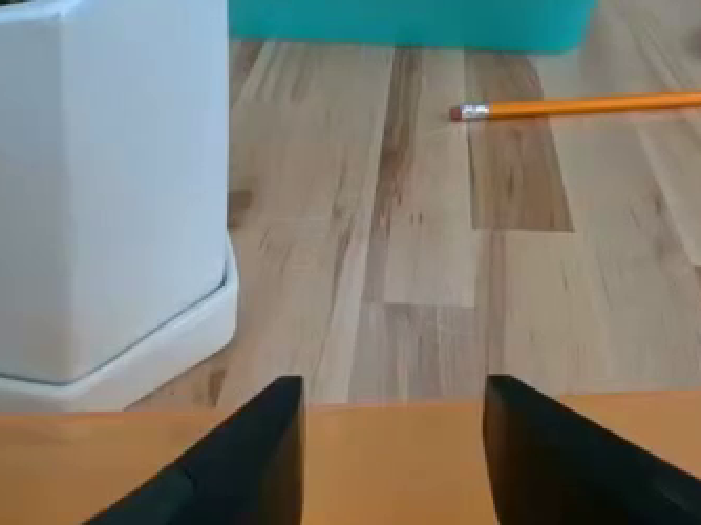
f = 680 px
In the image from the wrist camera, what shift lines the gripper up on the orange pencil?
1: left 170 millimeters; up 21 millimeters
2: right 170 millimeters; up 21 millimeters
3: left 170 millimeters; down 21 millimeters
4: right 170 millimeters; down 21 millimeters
2
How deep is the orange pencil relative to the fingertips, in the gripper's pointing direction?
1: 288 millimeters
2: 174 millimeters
1
